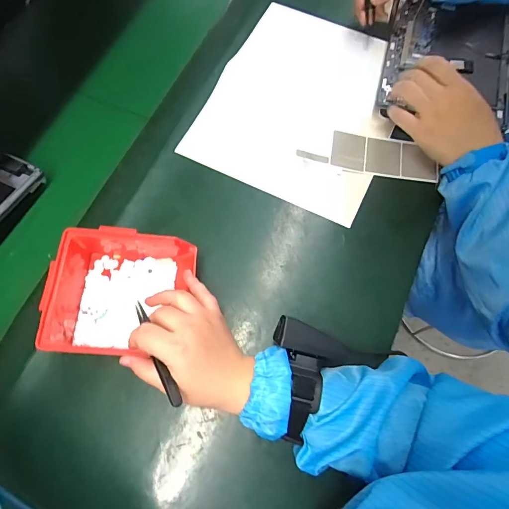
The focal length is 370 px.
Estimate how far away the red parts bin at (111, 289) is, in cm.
38.2
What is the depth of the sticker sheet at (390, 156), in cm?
47.7
